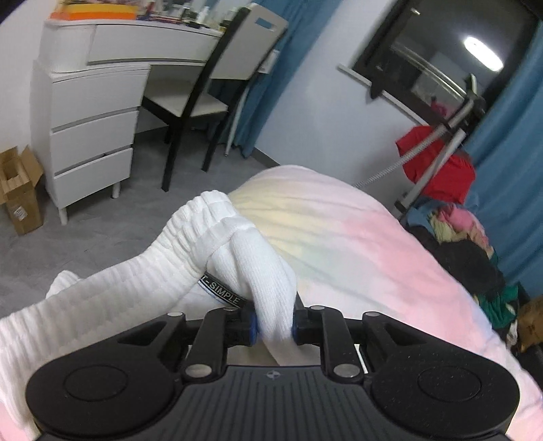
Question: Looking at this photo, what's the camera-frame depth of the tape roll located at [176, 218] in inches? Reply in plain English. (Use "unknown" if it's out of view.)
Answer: unknown

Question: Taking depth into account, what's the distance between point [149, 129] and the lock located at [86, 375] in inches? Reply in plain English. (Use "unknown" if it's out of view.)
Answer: unknown

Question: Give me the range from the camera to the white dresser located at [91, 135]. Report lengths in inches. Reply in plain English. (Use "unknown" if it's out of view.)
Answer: In this image, the depth of the white dresser located at [91, 135] is roughly 28.0 inches.

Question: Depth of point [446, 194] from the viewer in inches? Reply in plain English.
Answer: The scene depth at point [446, 194] is 40.5 inches.

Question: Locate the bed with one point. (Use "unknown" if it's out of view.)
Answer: [356, 244]

